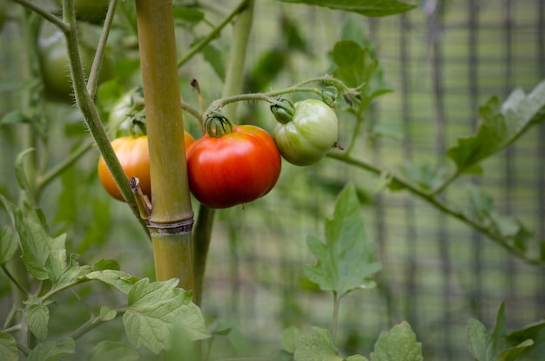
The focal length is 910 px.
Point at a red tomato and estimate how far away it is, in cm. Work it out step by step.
Position in the image: (233, 166)
Endpoints: (189, 182), (278, 151)
Apparent span = √((278 − 189)² + (182 − 151)²) = 94 px
Actual span ≈ 6.3 cm
Depth = focal length × actual span ÷ apparent span = 910 × 6.3 ÷ 94 = 61.0 cm
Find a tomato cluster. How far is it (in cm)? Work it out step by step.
Position in the image: (236, 153)
Endpoints: (102, 181), (337, 132)
Apparent span = √((337 − 102)² + (181 − 132)²) = 240 px
Actual span ≈ 16.1 cm
Depth = focal length × actual span ÷ apparent span = 910 × 16.1 ÷ 240 = 61.0 cm
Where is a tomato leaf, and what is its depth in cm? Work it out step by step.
Position in the image: (343, 250)
Endpoints: (339, 296), (349, 185)
Apparent span = √((349 − 339)² + (296 − 185)²) = 111 px
Actual span ≈ 8.8 cm
Depth = focal length × actual span ÷ apparent span = 910 × 8.8 ÷ 111 = 72.1 cm
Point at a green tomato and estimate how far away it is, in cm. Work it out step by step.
Position in the image: (62, 68)
Endpoints: (40, 62), (111, 76)
Apparent span = √((111 − 40)² + (76 − 62)²) = 72 px
Actual span ≈ 7.4 cm
Depth = focal length × actual span ÷ apparent span = 910 × 7.4 ÷ 72 = 93.5 cm
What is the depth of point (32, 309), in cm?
57.7
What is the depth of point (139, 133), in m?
0.65
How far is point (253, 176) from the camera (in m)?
0.61
